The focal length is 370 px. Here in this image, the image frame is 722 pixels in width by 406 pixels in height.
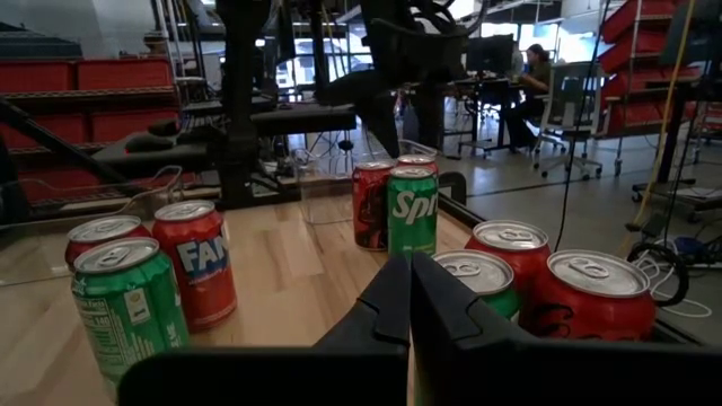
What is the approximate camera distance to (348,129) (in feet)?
3.700

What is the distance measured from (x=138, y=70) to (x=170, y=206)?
248.1 centimetres

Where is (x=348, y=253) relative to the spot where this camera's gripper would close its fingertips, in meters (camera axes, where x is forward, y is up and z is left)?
(0.421, -0.049, 0.035)

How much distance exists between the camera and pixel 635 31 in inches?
131.35

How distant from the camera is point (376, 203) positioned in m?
0.508

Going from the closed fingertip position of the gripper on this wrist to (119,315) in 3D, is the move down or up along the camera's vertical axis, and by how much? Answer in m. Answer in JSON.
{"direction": "down", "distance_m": 0.057}

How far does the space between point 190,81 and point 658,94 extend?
4194 mm

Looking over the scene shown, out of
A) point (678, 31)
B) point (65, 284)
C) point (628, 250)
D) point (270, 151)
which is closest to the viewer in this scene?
point (65, 284)

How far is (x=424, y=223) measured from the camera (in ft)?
1.520

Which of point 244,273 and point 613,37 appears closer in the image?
point 244,273

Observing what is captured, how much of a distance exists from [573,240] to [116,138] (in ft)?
10.310

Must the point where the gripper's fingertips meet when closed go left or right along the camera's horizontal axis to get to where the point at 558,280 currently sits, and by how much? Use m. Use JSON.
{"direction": "right", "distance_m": 0.106}

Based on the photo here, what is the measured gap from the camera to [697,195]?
9.238 feet

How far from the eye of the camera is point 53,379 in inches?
12.60

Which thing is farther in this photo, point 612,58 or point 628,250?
point 612,58

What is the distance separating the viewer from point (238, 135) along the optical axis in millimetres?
669

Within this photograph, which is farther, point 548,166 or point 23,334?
point 548,166

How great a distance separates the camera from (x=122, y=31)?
373.9 cm

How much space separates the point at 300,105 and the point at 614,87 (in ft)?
11.664

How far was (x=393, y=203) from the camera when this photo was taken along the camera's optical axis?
0.464 metres

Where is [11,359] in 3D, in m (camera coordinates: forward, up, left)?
(0.347, -0.145, 0.335)

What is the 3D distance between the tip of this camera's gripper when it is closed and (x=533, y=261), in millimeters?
187

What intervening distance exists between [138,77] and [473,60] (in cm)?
299.4

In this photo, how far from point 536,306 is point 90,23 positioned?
4.838 meters

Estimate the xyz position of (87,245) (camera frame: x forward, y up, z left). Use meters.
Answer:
(0.294, -0.031, 0.224)

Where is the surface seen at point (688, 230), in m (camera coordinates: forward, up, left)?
(2.600, -0.172, -2.311)

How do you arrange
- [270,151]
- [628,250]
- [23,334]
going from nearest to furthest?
[23,334] < [270,151] < [628,250]
